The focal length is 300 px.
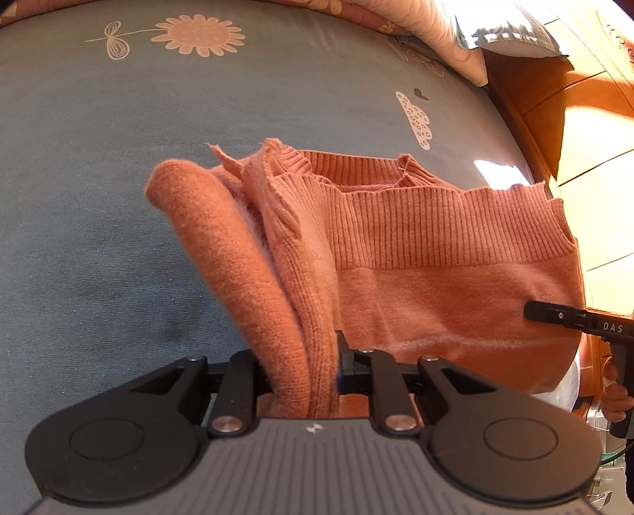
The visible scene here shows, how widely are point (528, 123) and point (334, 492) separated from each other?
3.374 ft

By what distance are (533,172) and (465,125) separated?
1.106ft

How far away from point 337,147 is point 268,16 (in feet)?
1.145

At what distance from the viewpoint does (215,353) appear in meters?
0.231

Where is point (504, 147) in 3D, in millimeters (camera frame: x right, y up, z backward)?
(522, 327, -637)

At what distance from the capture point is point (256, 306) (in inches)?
3.64

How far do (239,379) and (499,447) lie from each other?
0.071 m

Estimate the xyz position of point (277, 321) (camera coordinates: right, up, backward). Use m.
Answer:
(-0.012, -0.018, -0.094)

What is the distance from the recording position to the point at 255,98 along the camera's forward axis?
1.073 feet

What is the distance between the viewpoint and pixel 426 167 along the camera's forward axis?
0.426 metres

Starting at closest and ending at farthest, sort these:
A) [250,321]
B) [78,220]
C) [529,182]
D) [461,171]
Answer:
1. [250,321]
2. [78,220]
3. [461,171]
4. [529,182]

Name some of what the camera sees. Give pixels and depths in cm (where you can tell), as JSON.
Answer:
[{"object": "blue flower-print bed sheet", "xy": [99, 178], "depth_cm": 22.2}, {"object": "orange knit sweater", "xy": [436, 277]}]

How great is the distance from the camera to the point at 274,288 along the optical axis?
0.323 feet

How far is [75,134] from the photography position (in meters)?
0.217

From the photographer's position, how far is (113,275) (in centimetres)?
21.1

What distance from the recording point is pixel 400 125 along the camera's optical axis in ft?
1.422

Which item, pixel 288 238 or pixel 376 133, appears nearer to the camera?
pixel 288 238

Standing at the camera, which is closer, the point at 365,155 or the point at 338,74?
the point at 365,155
